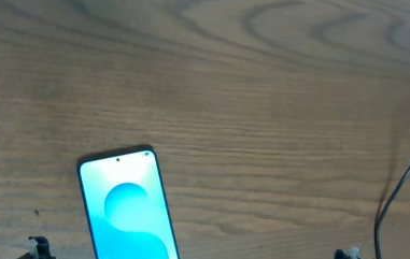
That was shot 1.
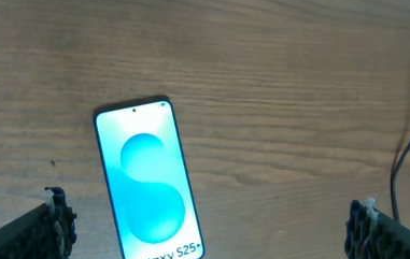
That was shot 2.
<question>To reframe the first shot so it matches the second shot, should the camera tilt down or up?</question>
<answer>Down.</answer>
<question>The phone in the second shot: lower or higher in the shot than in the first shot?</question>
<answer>Higher.</answer>
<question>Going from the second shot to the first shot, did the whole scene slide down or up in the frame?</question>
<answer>Down.</answer>
